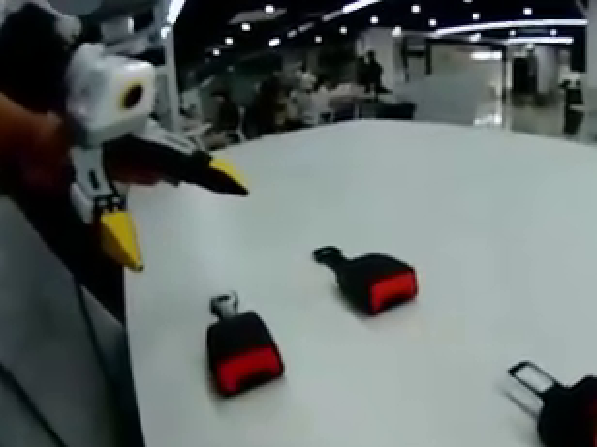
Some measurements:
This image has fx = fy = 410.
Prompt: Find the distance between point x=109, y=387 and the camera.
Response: 30.6 cm

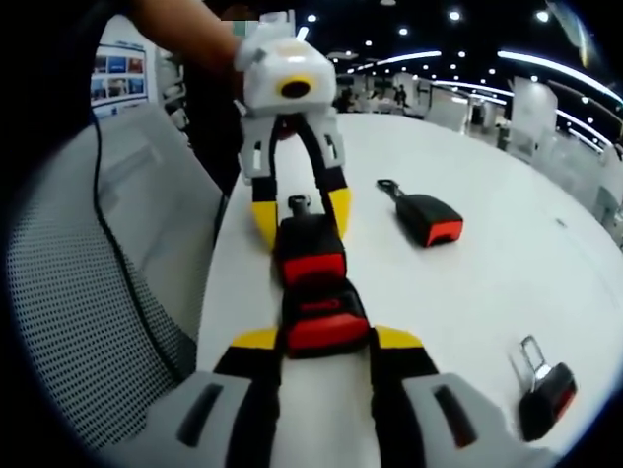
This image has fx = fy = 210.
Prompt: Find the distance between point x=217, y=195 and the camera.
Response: 28.4 cm

